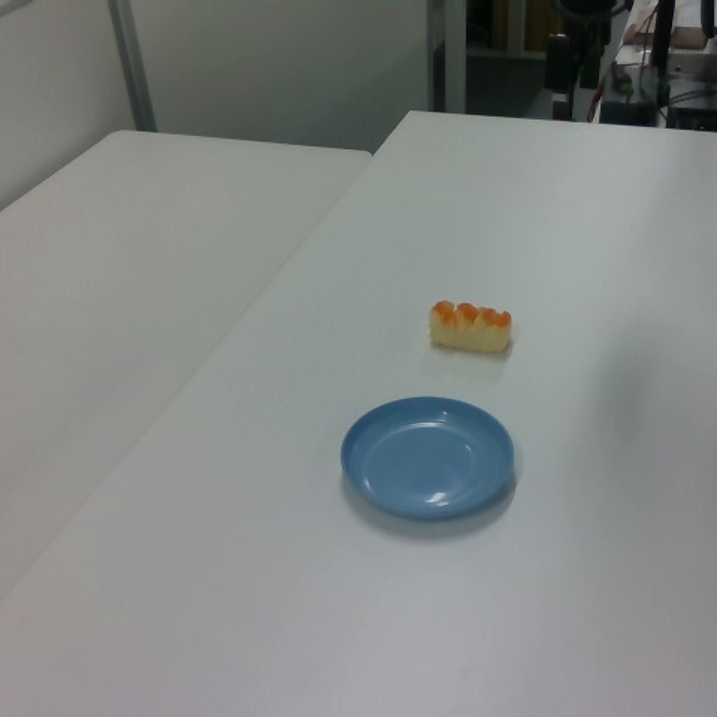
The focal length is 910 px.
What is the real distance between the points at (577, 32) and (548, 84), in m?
0.06
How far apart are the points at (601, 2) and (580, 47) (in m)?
0.05
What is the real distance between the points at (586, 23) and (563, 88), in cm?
7.8
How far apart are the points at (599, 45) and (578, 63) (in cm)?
6.7
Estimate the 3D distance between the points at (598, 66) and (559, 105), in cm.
10.1
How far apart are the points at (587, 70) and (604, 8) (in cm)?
12.3
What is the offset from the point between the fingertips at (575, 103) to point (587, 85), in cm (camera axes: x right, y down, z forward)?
2.1, -2.9, 2.6
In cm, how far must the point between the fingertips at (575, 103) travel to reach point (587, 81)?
4.5
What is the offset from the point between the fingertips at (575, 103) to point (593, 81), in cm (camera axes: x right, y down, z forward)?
2.6, -3.2, 1.9
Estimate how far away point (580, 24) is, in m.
0.99
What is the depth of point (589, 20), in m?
1.01
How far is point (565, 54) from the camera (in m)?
0.98
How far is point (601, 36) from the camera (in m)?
1.04
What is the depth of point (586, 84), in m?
1.11
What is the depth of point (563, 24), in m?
0.99
